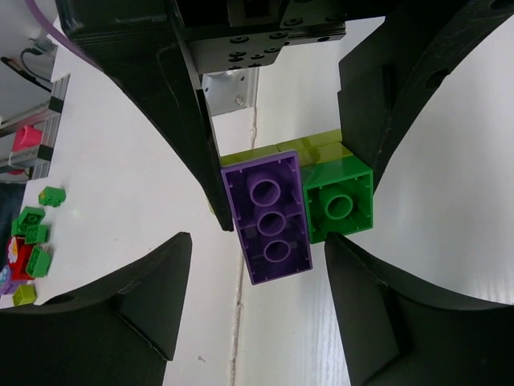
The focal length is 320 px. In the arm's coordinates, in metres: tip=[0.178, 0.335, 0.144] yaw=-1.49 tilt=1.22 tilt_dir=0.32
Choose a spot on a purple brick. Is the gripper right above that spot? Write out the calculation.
Purple brick: at (263, 186)
Spot straight below the gripper: (259, 243)
Gap right in the picture: about 0.009 m
Gap up in the picture: about 0.023 m
Picture right, in the arm's axes = (cos(yaw), sin(yaw)) = (cos(-1.49), sin(-1.49)) = (0.081, -0.997)
Picture up, in the arm's axes = (-sin(yaw), cos(yaw)) = (0.997, 0.081)
Move = gap right * picture right + gap up * picture up = 0.009 * (0.081, -0.997) + 0.023 * (0.997, 0.081) = (0.024, -0.007) m
Goal = tip + move = (0.178, 0.335) + (0.024, -0.007) = (0.202, 0.328) m
Distance to move = sqrt(0.024^2 + (-0.007)^2) = 0.025 m
Lined up (within 0.02 m)? 0.025 >= 0.02, so no
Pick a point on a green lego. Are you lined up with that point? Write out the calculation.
Green lego: at (338, 186)
Spot straight below the gripper: (259, 243)
Gap right in the picture: about 0.037 m
Gap up in the picture: about 0.024 m
Picture right, in the arm's axes = (cos(yaw), sin(yaw)) = (cos(-1.49), sin(-1.49)) = (0.081, -0.997)
Picture up, in the arm's axes = (-sin(yaw), cos(yaw)) = (0.997, 0.081)
Move = gap right * picture right + gap up * picture up = 0.037 * (0.081, -0.997) + 0.024 * (0.997, 0.081) = (0.027, -0.035) m
Goal = tip + move = (0.178, 0.335) + (0.027, -0.035) = (0.205, 0.300) m
Distance to move = sqrt(0.027^2 + (-0.035)^2) = 0.044 m
Lined up (within 0.02 m)? 0.044 >= 0.02, so no
